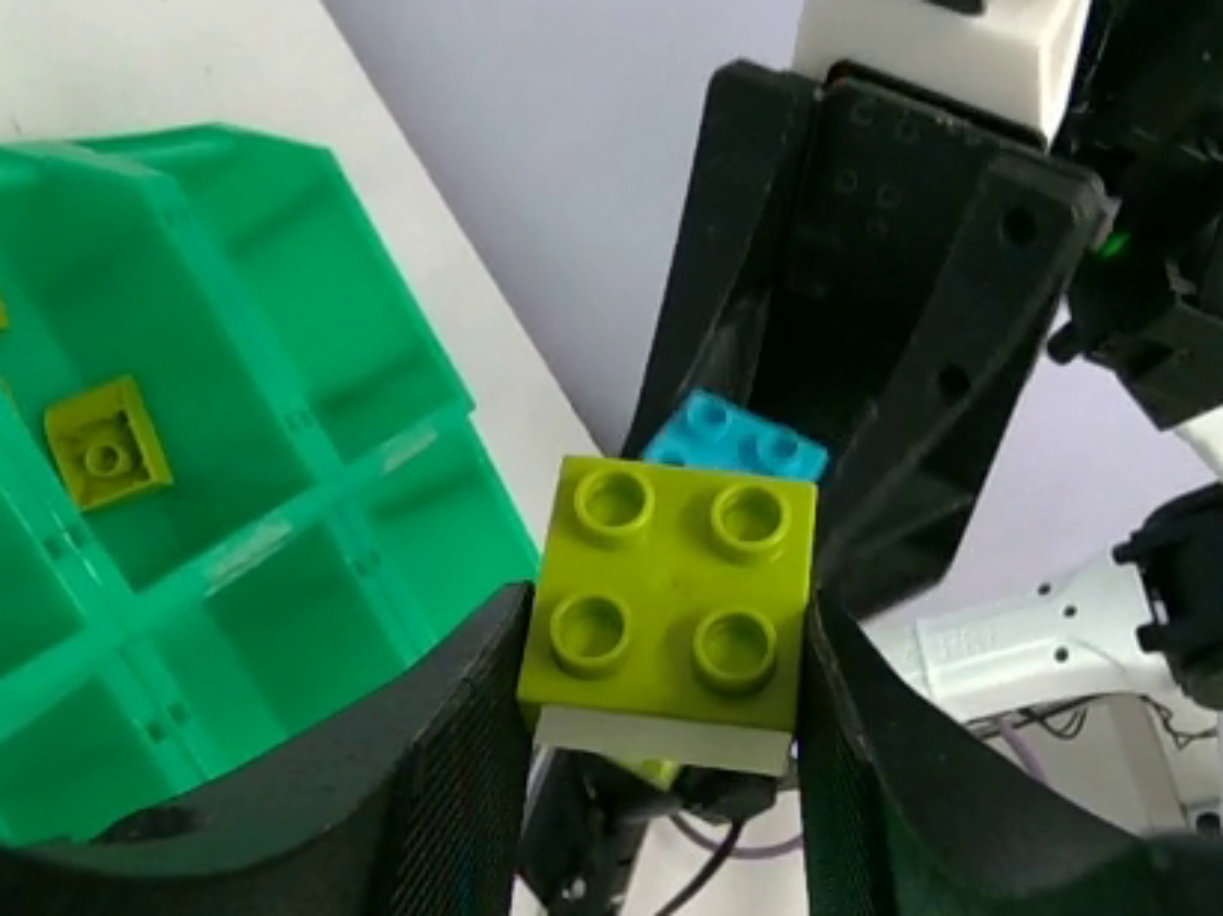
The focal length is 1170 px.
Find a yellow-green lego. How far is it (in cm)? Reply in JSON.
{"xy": [676, 569], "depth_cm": 13.5}
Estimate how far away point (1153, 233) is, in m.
0.33
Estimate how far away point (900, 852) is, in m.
0.07
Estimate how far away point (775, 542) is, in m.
0.13
